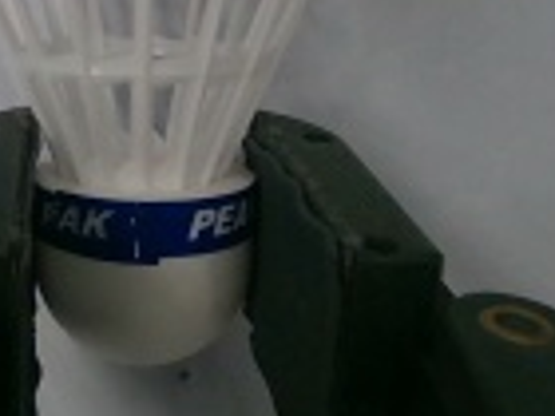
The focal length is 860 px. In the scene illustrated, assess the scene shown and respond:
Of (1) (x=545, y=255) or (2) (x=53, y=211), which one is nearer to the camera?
(2) (x=53, y=211)

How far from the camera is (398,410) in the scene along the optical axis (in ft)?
0.252

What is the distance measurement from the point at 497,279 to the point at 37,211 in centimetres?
6.2

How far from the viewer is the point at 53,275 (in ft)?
0.260

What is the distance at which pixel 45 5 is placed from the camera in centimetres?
6.7

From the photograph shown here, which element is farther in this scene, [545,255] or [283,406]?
[545,255]

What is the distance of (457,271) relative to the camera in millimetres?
116

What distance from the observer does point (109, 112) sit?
0.071 meters

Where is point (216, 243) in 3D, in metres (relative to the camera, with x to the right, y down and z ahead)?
(-0.006, 0.003, 0.078)

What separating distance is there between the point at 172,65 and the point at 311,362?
1.09 inches

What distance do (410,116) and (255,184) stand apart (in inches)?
1.57

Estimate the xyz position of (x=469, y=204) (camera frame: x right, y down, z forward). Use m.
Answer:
(0.023, -0.001, 0.116)

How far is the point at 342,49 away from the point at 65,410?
0.195 feet

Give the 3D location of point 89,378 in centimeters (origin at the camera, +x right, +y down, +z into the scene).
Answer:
(-2.5, 2.2, 11.3)

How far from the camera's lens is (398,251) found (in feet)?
0.236

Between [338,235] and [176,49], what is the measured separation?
20mm

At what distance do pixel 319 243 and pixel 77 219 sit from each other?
2.1 cm

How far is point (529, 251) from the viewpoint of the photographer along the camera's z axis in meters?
0.116

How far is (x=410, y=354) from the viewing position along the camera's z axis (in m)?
0.075

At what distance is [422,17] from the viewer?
116 mm
